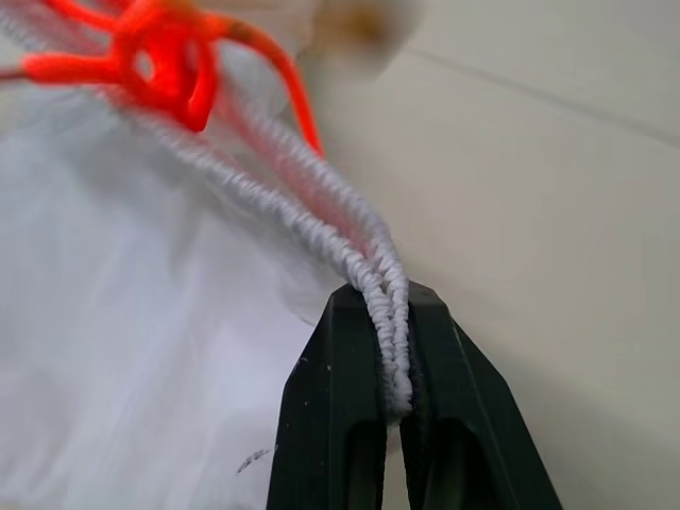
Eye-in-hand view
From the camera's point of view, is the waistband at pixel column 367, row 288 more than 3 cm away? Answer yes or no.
Yes

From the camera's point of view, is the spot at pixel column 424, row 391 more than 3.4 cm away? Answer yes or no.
Yes

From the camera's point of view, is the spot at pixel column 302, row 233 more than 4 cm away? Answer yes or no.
Yes

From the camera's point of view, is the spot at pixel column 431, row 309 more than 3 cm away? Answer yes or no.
Yes

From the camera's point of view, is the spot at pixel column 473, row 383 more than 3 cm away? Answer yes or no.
Yes

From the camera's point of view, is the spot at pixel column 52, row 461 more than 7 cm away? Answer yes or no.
Yes

